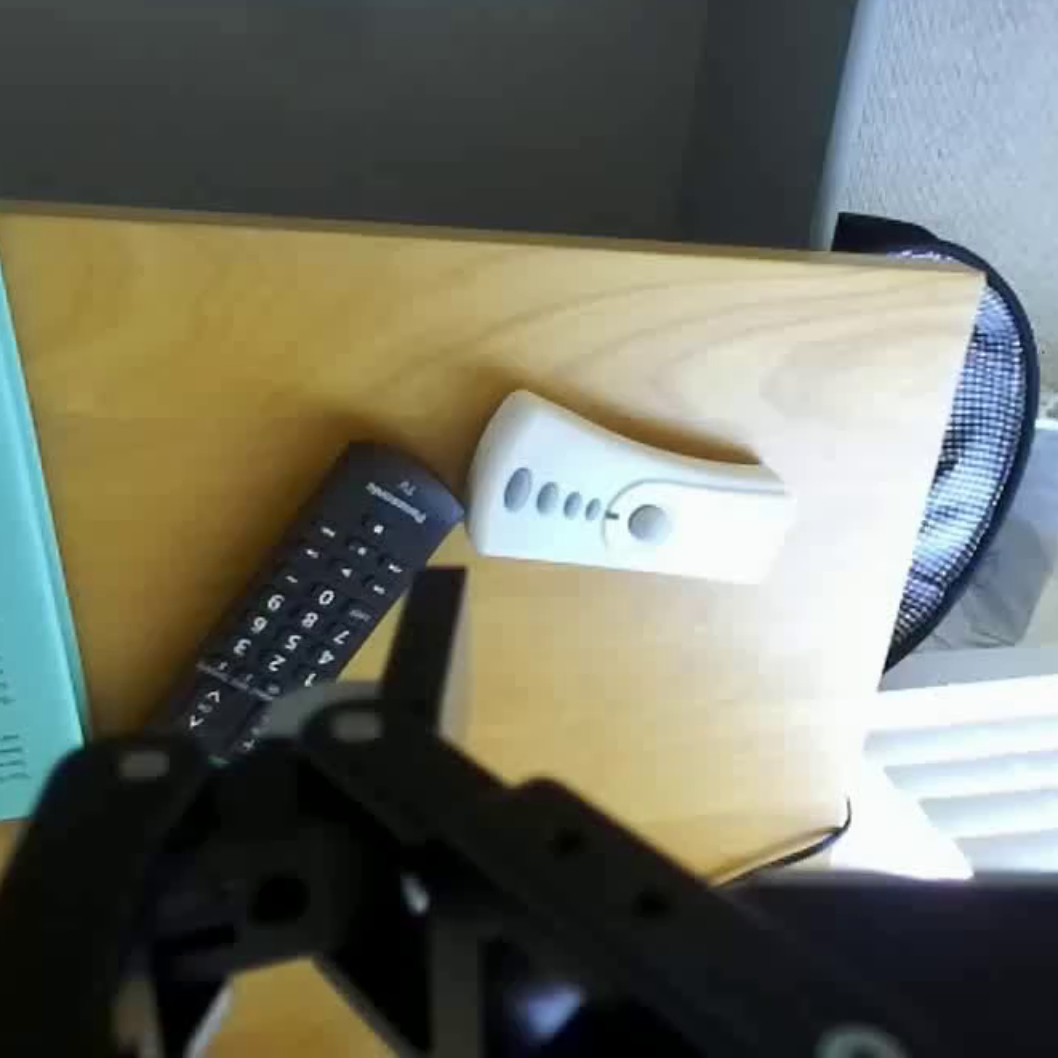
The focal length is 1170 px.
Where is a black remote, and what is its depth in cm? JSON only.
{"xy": [380, 516], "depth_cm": 41.7}
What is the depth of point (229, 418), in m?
0.413
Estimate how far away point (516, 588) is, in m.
0.472
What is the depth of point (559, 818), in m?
0.094
